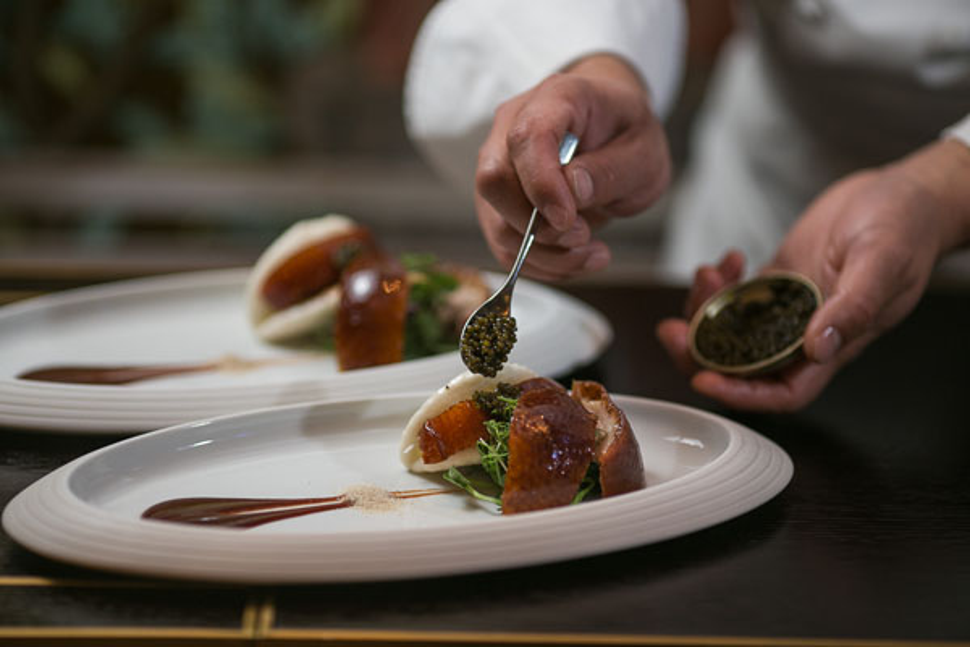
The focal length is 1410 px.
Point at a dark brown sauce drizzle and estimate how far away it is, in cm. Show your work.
Position in the image: (256, 508)
Opposite edges: (143, 515), (450, 489)
Size in pixels = √((450 − 143)² + (515 − 489)²) = 308 px
True size ≈ 12.0 cm
Depth = focal length × true size ÷ size in pixels = 1410 × 12.0 ÷ 308 = 54.9 cm
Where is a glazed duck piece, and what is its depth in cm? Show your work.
Position in the image: (547, 448)
Opposite edges: (532, 508), (561, 387)
Size in pixels = √((561 − 532)² + (508 − 387)²) = 124 px
True size ≈ 4.9 cm
Depth = focal length × true size ÷ size in pixels = 1410 × 4.9 ÷ 124 = 55.7 cm
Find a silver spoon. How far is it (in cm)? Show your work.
Position in the image: (498, 308)
Opposite edges: (476, 372), (569, 133)
Size in pixels = √((569 − 476)² + (372 − 133)²) = 256 px
True size ≈ 10.8 cm
Depth = focal length × true size ÷ size in pixels = 1410 × 10.8 ÷ 256 = 59.5 cm
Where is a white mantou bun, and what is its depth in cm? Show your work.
Position in the image: (443, 403)
Opposite edges: (404, 463), (518, 364)
Size in pixels = √((518 − 404)² + (463 − 364)²) = 151 px
True size ≈ 6.4 cm
Depth = focal length × true size ÷ size in pixels = 1410 × 6.4 ÷ 151 = 59.8 cm
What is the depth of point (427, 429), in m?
0.586
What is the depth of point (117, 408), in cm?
63.7
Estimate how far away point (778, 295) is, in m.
0.701
